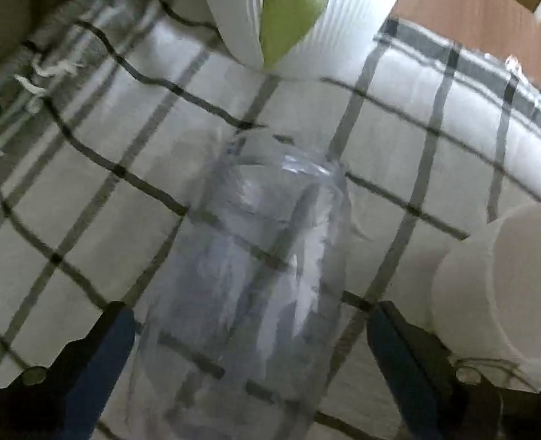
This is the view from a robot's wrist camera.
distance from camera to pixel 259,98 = 207 mm.
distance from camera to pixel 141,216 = 178 mm.
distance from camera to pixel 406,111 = 210 mm.
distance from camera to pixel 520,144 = 208 mm.
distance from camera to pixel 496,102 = 219 mm.
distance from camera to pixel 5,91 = 169 mm.
